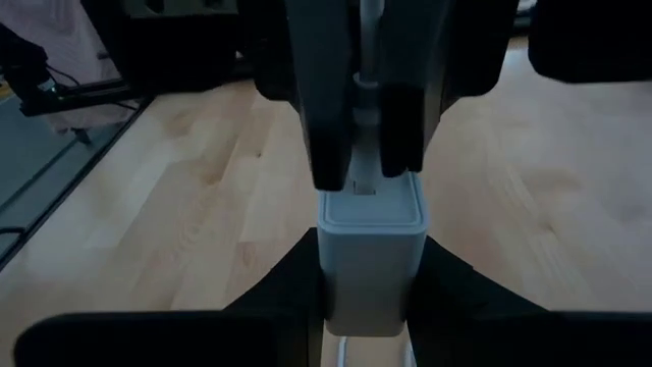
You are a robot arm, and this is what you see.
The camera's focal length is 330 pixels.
How wide do my fingers need to spread to hold the small white charger block?
-> 22 millimetres
